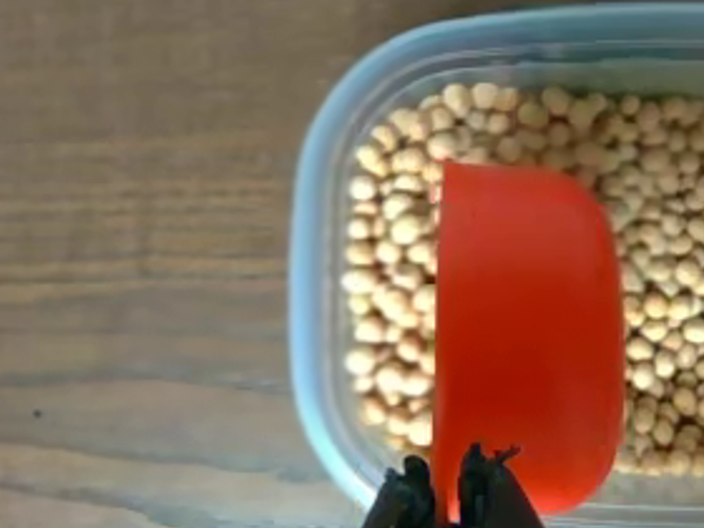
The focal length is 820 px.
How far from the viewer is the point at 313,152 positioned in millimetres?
180

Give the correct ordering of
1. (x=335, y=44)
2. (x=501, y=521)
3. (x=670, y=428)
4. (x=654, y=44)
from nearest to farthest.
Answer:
(x=501, y=521) → (x=654, y=44) → (x=670, y=428) → (x=335, y=44)

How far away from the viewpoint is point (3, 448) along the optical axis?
269 millimetres

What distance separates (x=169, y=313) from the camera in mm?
261

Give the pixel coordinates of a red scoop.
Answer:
(526, 328)

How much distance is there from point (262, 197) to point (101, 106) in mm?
61

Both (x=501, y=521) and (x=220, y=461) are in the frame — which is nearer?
(x=501, y=521)

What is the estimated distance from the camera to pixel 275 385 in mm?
255

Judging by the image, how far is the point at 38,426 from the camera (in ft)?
0.878

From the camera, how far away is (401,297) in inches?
7.30

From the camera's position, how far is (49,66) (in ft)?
0.889

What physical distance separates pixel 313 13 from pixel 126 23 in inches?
2.38

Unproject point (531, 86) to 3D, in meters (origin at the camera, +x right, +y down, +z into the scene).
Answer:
(0.043, -0.042, 0.189)

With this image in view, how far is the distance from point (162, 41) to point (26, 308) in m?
0.095

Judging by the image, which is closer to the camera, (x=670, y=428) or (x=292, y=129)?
(x=670, y=428)

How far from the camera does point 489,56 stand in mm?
181

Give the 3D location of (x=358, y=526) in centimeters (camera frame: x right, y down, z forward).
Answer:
(0.3, 8.0, 24.9)

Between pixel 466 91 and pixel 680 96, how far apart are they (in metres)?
0.052
